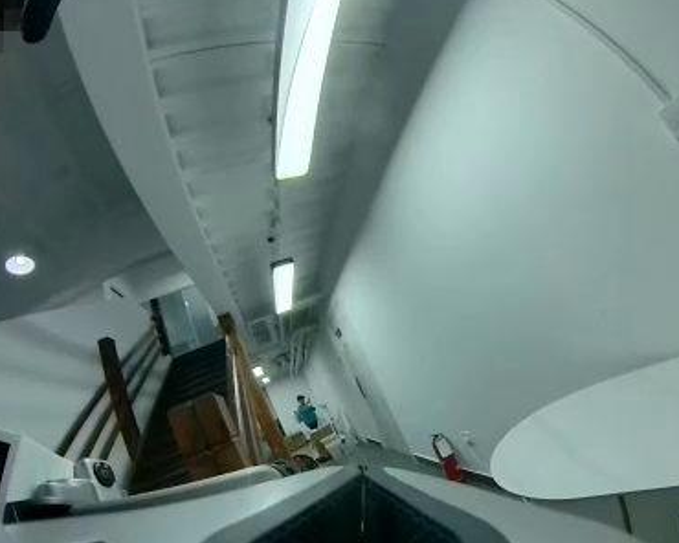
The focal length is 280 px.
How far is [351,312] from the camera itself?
122.24 inches

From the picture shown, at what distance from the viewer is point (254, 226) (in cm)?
247.9

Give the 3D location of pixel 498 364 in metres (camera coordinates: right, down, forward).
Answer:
(0.844, 0.468, 1.267)

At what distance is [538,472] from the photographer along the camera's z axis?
45.7cm

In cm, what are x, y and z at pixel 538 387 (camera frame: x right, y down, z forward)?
(94.7, 52.0, 103.5)

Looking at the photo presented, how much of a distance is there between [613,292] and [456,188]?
0.84m

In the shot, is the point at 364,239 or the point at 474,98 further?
the point at 364,239

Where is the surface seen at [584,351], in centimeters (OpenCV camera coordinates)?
(95.4, 26.8, 80.8)

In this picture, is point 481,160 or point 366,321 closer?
point 481,160

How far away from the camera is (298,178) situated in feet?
7.23

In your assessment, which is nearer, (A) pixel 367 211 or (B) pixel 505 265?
(B) pixel 505 265

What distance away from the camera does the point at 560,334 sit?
2.971 ft

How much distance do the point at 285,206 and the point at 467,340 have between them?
181.0cm

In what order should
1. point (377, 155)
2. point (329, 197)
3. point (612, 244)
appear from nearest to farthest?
point (612, 244)
point (377, 155)
point (329, 197)

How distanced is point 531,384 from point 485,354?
0.31 metres

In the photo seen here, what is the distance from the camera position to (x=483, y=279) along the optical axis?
1.26 meters

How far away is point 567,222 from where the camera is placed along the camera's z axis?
0.82m

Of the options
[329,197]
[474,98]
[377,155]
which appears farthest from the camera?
[329,197]

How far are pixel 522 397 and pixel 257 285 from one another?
3.05 meters

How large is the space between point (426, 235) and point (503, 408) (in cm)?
110.5

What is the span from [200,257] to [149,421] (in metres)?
2.29

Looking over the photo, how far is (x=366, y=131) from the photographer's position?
187.6 centimetres

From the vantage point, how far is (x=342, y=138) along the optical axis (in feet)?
6.65
